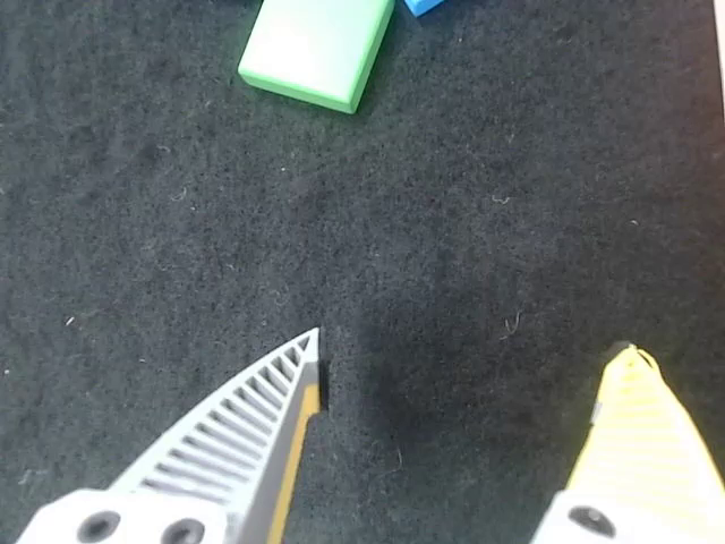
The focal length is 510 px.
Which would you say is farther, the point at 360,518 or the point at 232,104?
the point at 232,104

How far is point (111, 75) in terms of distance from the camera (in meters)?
0.165

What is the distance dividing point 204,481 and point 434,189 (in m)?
0.091

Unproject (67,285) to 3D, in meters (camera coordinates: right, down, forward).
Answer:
(-0.087, 0.006, 0.158)

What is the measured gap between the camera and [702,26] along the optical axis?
0.430ft

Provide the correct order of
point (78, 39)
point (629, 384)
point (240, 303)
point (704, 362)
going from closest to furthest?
point (629, 384)
point (704, 362)
point (240, 303)
point (78, 39)

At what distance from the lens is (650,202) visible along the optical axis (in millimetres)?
129

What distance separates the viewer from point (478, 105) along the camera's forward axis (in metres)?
0.140

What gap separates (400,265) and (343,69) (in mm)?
55

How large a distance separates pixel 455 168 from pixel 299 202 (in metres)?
0.044

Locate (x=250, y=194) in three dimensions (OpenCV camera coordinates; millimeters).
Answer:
(-29, -21, 150)

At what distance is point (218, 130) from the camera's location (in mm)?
155

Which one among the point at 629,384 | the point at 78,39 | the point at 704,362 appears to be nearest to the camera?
the point at 629,384

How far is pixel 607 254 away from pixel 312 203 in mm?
78

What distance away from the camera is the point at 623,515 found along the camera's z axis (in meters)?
0.064

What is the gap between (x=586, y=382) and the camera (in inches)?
4.99

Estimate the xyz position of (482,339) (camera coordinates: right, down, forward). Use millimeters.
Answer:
(34, 19, 133)

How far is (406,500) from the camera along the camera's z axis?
13.2cm

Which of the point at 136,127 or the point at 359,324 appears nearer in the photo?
the point at 359,324

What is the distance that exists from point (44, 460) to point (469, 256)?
137mm

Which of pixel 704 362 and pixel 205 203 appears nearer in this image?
pixel 704 362

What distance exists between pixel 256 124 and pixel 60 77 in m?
0.071

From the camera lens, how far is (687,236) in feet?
0.414
